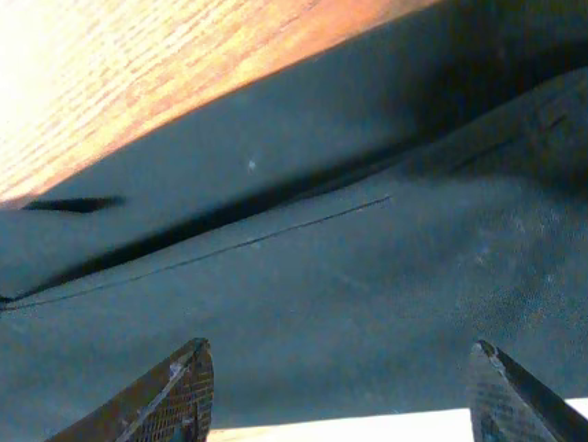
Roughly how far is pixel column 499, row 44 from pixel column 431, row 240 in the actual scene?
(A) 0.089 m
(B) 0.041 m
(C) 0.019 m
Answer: (A) 0.089 m
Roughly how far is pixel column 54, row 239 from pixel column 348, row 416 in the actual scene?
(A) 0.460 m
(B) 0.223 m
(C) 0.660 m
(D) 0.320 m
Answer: (B) 0.223 m
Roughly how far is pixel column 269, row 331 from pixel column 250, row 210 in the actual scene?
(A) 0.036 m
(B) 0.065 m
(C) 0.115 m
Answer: (B) 0.065 m
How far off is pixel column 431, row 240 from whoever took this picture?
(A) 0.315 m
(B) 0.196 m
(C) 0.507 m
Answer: (B) 0.196 m
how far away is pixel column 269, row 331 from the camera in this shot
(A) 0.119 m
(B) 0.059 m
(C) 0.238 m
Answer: (C) 0.238 m
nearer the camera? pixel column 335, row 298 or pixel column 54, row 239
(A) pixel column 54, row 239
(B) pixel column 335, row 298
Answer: (B) pixel column 335, row 298
